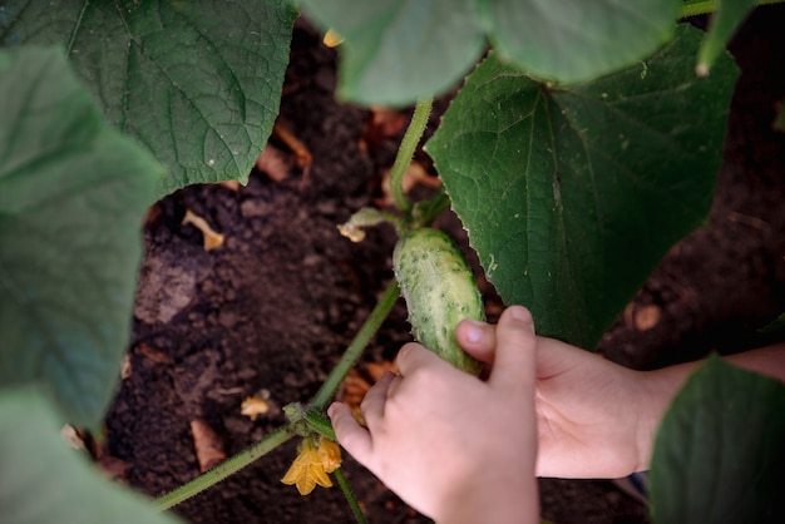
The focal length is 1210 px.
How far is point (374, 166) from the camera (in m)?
0.812
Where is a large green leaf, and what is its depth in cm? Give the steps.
Position in the image: (582, 179)
Edges: (479, 255), (732, 69)
Size in pixels = √((732 - 479)² + (255 - 69)²) = 314 px
True size ≈ 16.0 cm
Distance from the camera = focal length · true size / size in pixels = 1210 · 16.0 / 314 = 61.7 cm
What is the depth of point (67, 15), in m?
0.591
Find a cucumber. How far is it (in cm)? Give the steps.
Position in the image: (438, 292)
Edges: (418, 228), (463, 370)
Size in pixels = √((463 - 418)² + (370 - 228)²) = 149 px
True size ≈ 7.4 cm
Distance from the camera = focal length · true size / size in pixels = 1210 · 7.4 / 149 = 60.1 cm
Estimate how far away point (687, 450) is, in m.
0.496
